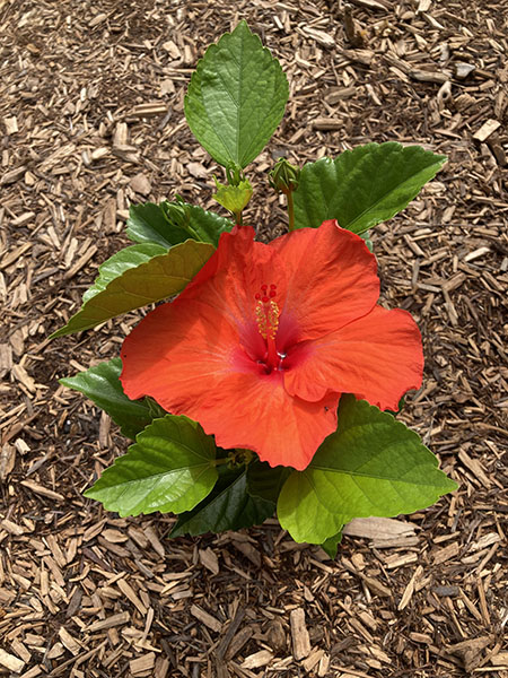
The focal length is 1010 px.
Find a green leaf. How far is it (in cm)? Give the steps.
Position in the image: (360, 475)
Endpoints: (279, 515), (423, 445)
Apparent size = √((423 - 279)² + (515 - 445)²) = 160 px
True size ≈ 7.3 cm
Distance = focal length × true size / apparent size = 1010 × 7.3 / 160 = 46.1 cm
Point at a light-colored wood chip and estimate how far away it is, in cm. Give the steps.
Position in the image: (299, 634)
Endpoints: (296, 608), (301, 658)
Apparent size = √((301 - 296)² + (658 - 608)²) = 50 px
True size ≈ 2.7 cm
Distance = focal length × true size / apparent size = 1010 × 2.7 / 50 = 54.5 cm
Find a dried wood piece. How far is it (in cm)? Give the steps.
Position in the image: (378, 528)
Endpoints: (343, 528), (413, 529)
Apparent size = √((413 - 343)² + (529 - 528)²) = 70 px
True size ≈ 4.0 cm
Distance = focal length × true size / apparent size = 1010 × 4.0 / 70 = 57.7 cm
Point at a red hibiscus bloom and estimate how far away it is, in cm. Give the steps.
Position in the image: (274, 342)
Endpoints: (121, 376), (410, 315)
Apparent size = √((410 - 121)² + (376 - 315)²) = 295 px
True size ≈ 14.1 cm
Distance = focal length × true size / apparent size = 1010 × 14.1 / 295 = 48.3 cm
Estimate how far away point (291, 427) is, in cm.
45.3
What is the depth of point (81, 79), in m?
0.749
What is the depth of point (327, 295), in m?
0.493
